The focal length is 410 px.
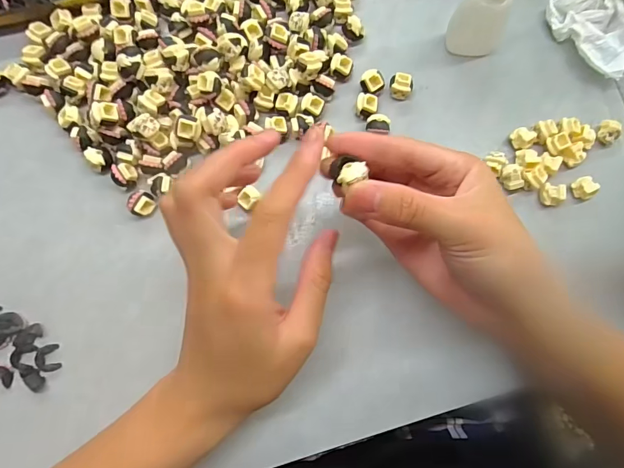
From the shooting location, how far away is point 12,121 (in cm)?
29.9

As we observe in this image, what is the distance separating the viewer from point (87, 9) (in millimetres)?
299

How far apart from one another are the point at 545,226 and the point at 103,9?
344 mm

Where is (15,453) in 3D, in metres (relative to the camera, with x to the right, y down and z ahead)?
(-0.175, 0.132, 0.263)

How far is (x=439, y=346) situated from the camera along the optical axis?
254 millimetres

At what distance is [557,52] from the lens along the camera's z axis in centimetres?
29.6

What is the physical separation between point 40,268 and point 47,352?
0.175ft

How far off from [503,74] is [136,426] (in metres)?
0.326

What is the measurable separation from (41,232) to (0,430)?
0.397 feet

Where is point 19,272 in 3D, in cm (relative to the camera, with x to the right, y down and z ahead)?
(-18.4, 2.5, 28.0)

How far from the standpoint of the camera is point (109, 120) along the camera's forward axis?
274 millimetres

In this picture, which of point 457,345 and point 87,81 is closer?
point 457,345

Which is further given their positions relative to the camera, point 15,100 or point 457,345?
point 15,100

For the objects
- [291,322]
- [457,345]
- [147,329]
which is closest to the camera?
[291,322]

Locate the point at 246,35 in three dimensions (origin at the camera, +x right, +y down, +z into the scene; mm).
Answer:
(-44, -139, 295)

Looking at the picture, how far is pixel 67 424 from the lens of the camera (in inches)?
10.29

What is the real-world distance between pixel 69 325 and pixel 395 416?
0.213 metres

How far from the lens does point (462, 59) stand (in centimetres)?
29.9

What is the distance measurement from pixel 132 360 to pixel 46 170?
13.9cm

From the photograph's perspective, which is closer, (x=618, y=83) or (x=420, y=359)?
(x=420, y=359)

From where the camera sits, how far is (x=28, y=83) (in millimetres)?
290

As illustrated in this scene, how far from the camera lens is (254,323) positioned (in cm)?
19.1

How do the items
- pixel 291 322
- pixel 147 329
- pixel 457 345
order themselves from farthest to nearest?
pixel 147 329
pixel 457 345
pixel 291 322
